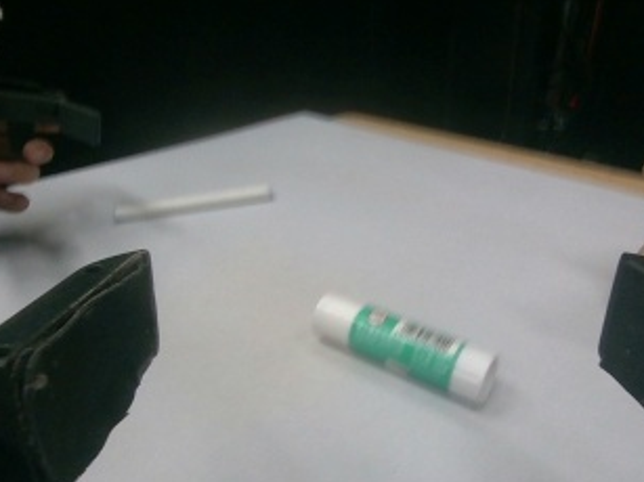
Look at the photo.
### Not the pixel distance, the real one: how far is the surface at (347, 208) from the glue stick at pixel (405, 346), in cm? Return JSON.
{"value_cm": 21.3}

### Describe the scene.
A pale tabletop fills most of the view, with a green-and-white glue stick lying on its side between two dark gripper jaws. Farther back on the left is a thin white stick, with part of a hand and a dark object near the left edge. The background is very dark, and the image is somewhat blurry.

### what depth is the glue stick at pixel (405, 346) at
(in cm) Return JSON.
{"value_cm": 22.2}

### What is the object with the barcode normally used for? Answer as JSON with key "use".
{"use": "sticking paper and other light materials together"}

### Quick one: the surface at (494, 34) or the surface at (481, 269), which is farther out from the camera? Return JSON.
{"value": "surface at (494, 34)"}

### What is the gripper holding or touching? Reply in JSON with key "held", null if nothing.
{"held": null}

